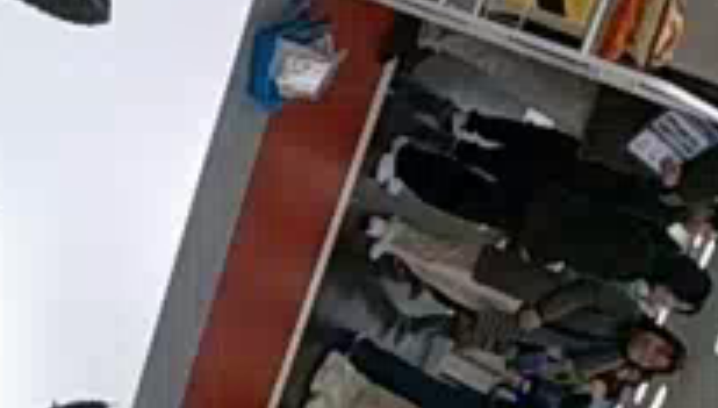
[INFO] viewer distance to point (325,326) (metres): 3.82
[INFO] depth to point (60,137) (metres): 0.42
[INFO] farther object (point (336,169) | point (238,193)): point (336,169)
[INFO] point (81,144) distance from viewpoint (metres): 0.43
